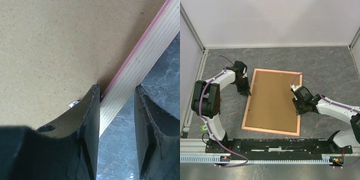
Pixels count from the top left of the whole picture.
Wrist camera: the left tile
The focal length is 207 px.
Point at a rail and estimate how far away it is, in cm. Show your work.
Pixel: (177, 13)
Endpoints: (148, 27), (169, 43)
Span in pixels = √((169 − 148)² + (43 − 27)²) = 26 px
Actual span ≈ 1.7 cm
Distance from the camera = focal length × actual span / span in pixels = 207 × 1.7 / 26 = 13.5 cm
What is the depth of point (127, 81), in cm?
14.0
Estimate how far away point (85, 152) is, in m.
0.069
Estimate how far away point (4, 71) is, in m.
0.152
